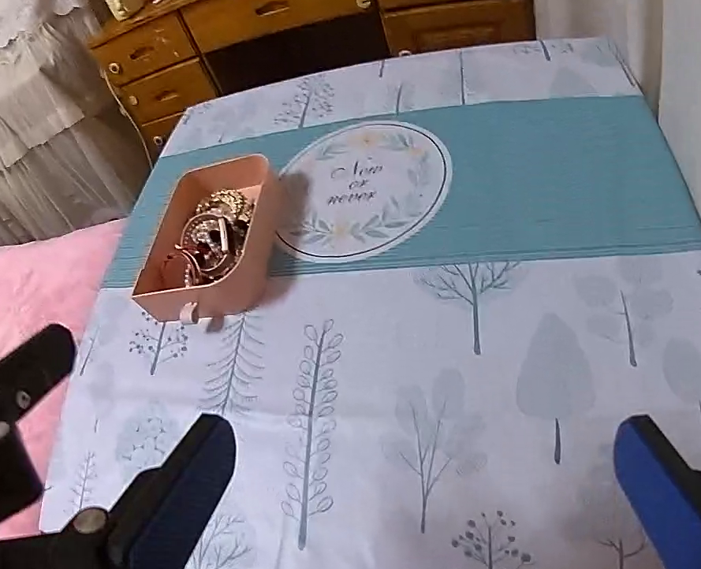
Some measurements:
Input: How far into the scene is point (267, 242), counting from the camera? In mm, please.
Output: I'd estimate 478 mm.
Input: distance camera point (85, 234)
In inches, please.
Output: About 34.4 in from the camera.
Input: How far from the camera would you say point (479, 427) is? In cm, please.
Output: 32.5 cm from the camera.
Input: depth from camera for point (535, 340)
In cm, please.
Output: 34.6 cm or so.
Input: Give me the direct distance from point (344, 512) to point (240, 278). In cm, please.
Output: ~22.1 cm
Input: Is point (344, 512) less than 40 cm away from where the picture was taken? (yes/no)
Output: Yes
